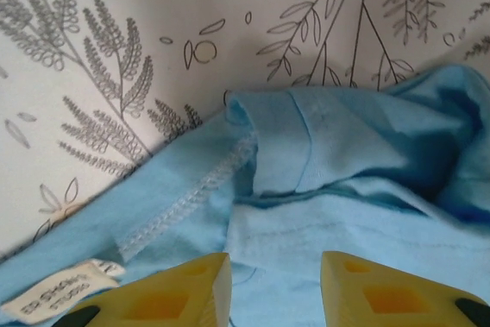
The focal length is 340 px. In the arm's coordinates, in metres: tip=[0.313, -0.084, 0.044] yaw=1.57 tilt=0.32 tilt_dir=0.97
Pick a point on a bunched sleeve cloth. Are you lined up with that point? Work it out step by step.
Bunched sleeve cloth: pixel (380, 151)
Spot straight below the gripper: (257, 205)
Gap right in the picture ≈ 0.041 m
Gap up in the picture ≈ 0.016 m
Picture right, in the arm's axes = (cos(yaw), sin(yaw)) = (cos(1.57), sin(1.57)) = (0.001, 1.000)
Picture up, in the arm's axes = (-sin(yaw), cos(yaw)) = (-1.000, 0.001)
Move = gap right · picture right + gap up · picture up = 0.041 · (0.001, 1.000) + 0.016 · (-1.000, 0.001) = (-0.016, 0.041) m
Target = tip + move = (0.313, -0.084) + (-0.016, 0.041) = (0.297, -0.043) m
Distance to move = √((-0.016)² + 0.041²) = 0.044 m
Lined up (within 0.02 m)? 0.044 ≥ 0.02, so no
